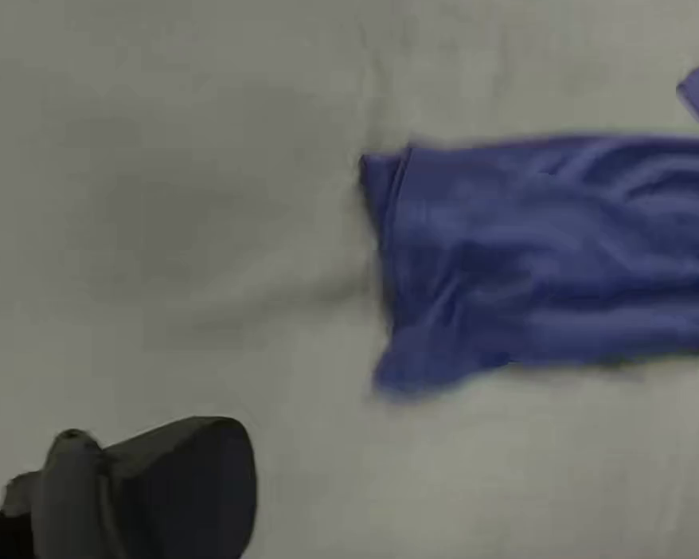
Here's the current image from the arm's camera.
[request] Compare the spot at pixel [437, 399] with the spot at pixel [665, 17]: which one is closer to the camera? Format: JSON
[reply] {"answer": "spot at pixel [437, 399]"}
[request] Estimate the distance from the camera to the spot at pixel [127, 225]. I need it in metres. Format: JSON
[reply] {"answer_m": 0.204}
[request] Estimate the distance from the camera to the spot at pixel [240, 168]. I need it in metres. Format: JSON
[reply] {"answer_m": 0.225}
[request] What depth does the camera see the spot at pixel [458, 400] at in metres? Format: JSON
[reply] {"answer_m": 0.215}
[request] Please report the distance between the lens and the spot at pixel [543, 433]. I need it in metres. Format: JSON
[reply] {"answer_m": 0.218}
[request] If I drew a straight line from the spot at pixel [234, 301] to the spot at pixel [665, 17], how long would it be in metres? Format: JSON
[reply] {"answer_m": 0.593}
